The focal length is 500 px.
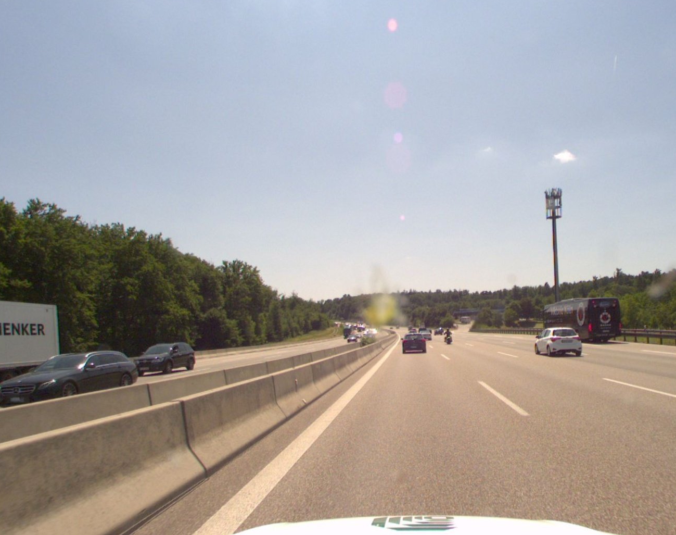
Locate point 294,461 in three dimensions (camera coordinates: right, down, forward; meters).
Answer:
(-0.51, 2.41, 6.22)

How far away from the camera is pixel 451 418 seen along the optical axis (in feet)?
29.1

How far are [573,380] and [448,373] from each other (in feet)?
18.0

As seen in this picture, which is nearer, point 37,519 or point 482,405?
point 37,519

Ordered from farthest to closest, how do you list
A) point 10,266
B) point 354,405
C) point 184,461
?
point 10,266 → point 354,405 → point 184,461

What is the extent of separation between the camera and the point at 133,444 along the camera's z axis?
4522 millimetres

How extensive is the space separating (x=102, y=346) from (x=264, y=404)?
269ft

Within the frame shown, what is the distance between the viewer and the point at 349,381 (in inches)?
687

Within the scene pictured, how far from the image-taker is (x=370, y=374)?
66.0 ft

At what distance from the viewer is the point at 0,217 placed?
6846cm

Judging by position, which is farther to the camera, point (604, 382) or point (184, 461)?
point (604, 382)

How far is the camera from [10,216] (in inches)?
2709

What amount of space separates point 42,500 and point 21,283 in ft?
252

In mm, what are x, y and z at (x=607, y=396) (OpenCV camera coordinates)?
(6321, 2946, 10783)

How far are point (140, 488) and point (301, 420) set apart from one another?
5.37m

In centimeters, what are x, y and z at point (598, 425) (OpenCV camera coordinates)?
(425, 252, 748)

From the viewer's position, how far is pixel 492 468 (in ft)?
17.9

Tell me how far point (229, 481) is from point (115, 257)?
3390 inches

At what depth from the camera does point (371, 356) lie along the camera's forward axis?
30.4m

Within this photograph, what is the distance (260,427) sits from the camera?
7616 millimetres

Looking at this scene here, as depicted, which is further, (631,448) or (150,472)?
(631,448)

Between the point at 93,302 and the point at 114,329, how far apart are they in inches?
187

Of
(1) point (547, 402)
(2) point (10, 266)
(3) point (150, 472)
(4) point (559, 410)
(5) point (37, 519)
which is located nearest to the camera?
(5) point (37, 519)
